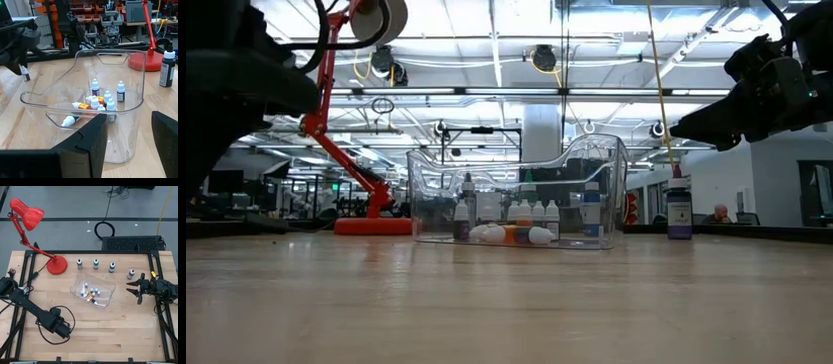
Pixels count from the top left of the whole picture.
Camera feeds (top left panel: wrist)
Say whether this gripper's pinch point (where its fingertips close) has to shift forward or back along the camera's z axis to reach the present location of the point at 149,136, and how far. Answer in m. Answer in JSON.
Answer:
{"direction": "forward", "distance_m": 0.168}

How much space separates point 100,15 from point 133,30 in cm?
64.6

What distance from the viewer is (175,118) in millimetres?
303

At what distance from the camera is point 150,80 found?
0.459 m

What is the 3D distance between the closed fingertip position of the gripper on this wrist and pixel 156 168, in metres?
0.165

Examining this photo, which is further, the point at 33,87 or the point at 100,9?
the point at 100,9

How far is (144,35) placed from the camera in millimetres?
2111

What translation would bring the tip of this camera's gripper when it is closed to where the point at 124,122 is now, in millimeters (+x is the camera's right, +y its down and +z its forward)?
(16, 23, 86)

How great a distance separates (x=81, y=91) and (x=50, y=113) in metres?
0.216

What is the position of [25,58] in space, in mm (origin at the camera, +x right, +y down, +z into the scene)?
(-188, -92, 512)

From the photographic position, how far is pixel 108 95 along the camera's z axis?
0.331 m

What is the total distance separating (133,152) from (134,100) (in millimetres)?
158

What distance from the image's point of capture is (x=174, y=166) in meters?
0.069

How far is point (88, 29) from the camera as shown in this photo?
6.129 feet

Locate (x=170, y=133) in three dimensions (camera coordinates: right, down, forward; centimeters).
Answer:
(3.9, 2.2, 7.2)

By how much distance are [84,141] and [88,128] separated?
0.013 metres

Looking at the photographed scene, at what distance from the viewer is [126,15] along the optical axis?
5.867ft

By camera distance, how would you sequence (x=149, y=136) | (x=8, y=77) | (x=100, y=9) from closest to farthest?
(x=149, y=136)
(x=8, y=77)
(x=100, y=9)

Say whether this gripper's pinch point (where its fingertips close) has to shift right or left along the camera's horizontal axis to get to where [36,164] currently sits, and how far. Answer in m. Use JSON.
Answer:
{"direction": "left", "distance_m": 0.039}

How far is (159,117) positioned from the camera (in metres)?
0.087

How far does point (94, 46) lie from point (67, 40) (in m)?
0.120

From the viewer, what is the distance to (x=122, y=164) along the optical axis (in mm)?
235

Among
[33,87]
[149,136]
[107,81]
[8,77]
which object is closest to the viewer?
[149,136]

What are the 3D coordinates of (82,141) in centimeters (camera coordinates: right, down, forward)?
(-0.2, 2.1, 6.5)

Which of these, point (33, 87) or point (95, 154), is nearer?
point (95, 154)

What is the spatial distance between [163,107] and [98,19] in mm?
1664

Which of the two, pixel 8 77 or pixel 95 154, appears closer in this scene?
pixel 95 154
